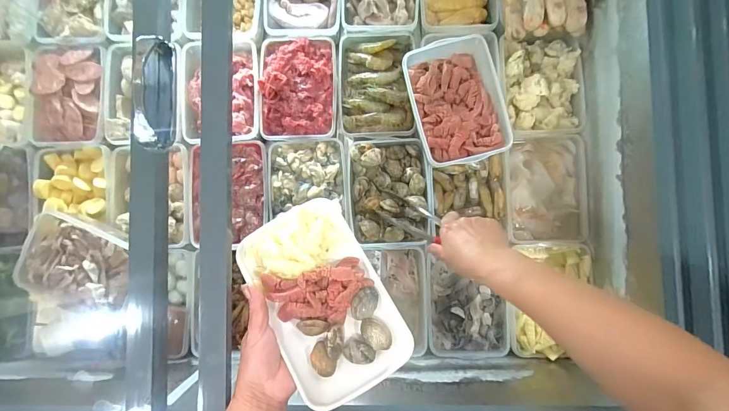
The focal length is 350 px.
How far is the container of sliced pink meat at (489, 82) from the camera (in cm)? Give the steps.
Edge pixels: (440, 40), (472, 163)
True size ≈ 19.9 cm
Apparent size = √((472 − 440)² + (163 − 40)²) = 127 px
Distance = focal length × true size / apparent size = 350 × 19.9 / 127 = 54.8 cm
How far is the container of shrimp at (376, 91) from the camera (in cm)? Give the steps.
Edge pixels: (376, 35), (376, 135)
True size ≈ 17.0 cm
Apparent size = 135 − 35 = 100 px
Distance = focal length × true size / apparent size = 350 × 17.0 / 100 = 59.5 cm
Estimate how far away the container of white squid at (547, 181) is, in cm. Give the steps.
Edge pixels: (546, 136), (546, 241)
True size ≈ 17.4 cm
Apparent size = 241 − 136 = 105 px
Distance = focal length × true size / apparent size = 350 × 17.4 / 105 = 58.0 cm
